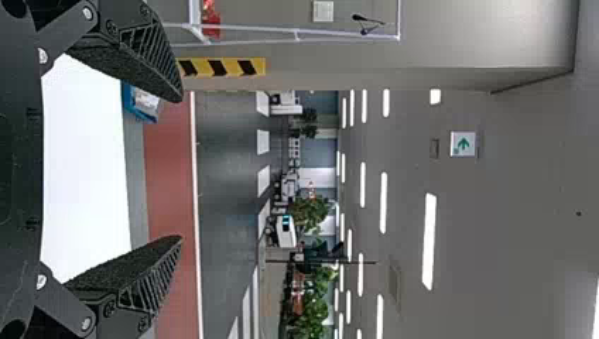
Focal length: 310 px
[INFO] the spot at pixel x=497, y=211 distance to camera: 260 centimetres.
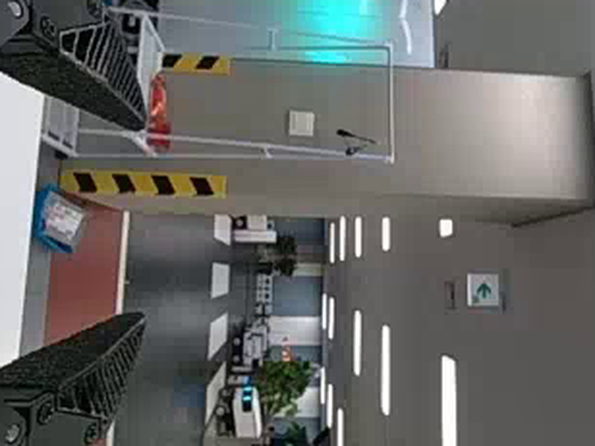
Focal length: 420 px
[INFO] the spot at pixel x=55, y=132 distance to camera: 183 centimetres.
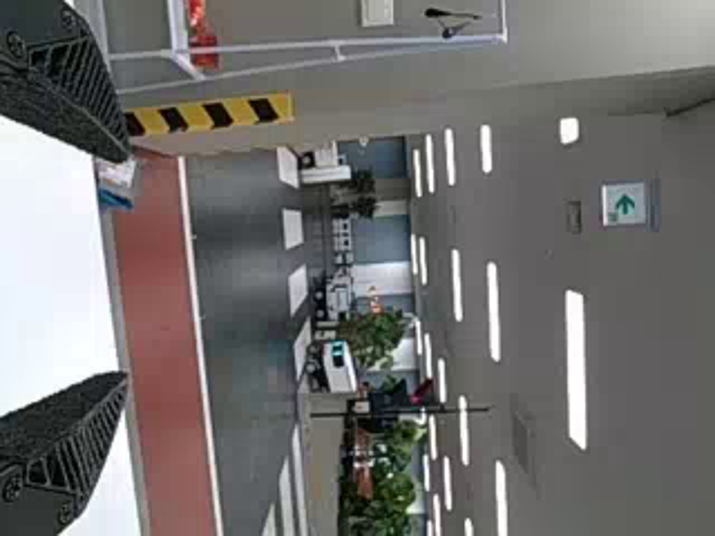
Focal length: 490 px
[INFO] the spot at pixel x=320, y=378 distance to camera: 758 centimetres.
